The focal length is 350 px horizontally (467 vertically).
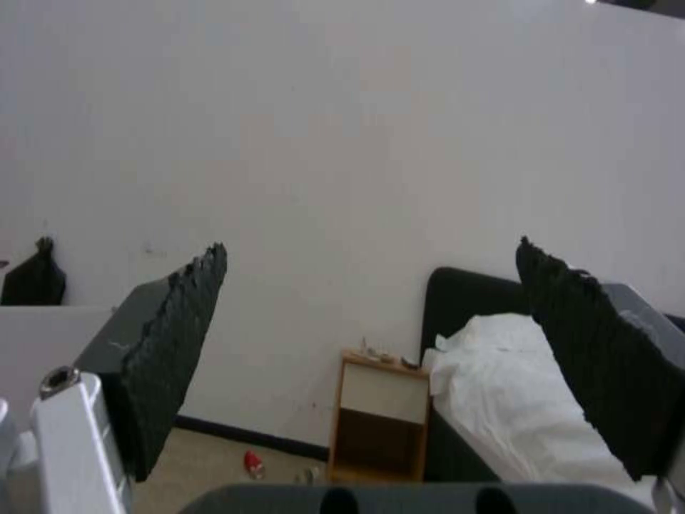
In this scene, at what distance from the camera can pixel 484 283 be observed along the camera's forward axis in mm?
1831

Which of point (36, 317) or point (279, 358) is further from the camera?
point (279, 358)

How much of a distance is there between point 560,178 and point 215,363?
1.978 metres

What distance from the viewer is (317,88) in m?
1.854

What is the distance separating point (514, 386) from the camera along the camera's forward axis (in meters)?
0.891

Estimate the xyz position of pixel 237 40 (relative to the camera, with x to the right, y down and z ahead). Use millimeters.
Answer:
(-566, -859, 1837)

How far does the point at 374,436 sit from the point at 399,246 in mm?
730

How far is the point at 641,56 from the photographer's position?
184.4 centimetres

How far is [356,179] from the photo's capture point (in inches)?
73.46

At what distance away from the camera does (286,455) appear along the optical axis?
174.3 cm

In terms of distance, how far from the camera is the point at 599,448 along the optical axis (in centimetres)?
58.3

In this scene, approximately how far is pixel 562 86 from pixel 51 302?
9.177ft

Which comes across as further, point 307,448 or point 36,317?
point 307,448

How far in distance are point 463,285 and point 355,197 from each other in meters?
0.668

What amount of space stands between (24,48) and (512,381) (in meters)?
2.555

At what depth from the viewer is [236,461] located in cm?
157.1

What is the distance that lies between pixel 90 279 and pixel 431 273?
180.5 cm

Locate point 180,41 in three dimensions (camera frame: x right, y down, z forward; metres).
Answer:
(-0.866, -0.854, 1.836)

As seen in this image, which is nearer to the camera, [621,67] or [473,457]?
[473,457]

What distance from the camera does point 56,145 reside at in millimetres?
1859

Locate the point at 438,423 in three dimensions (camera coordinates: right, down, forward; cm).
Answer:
(38.2, 50.9, 140.4)
